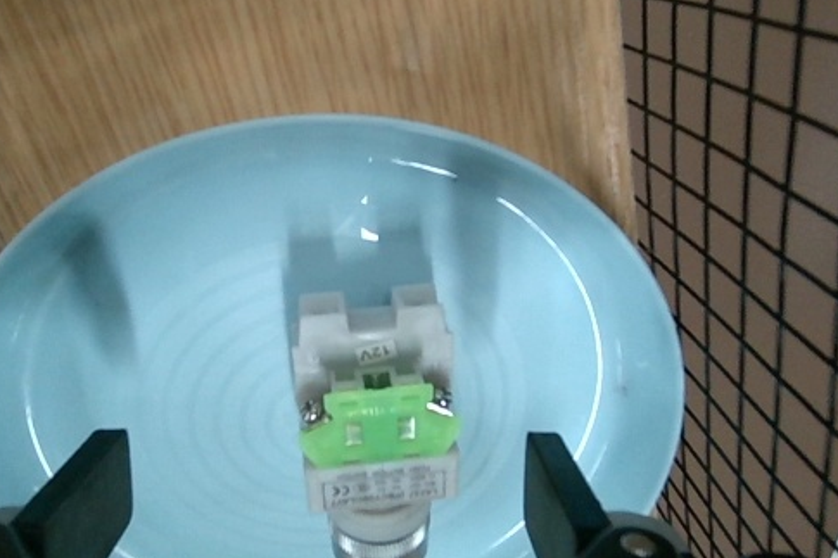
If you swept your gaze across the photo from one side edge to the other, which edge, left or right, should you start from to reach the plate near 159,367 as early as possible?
left
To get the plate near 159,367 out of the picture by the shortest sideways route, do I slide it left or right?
left
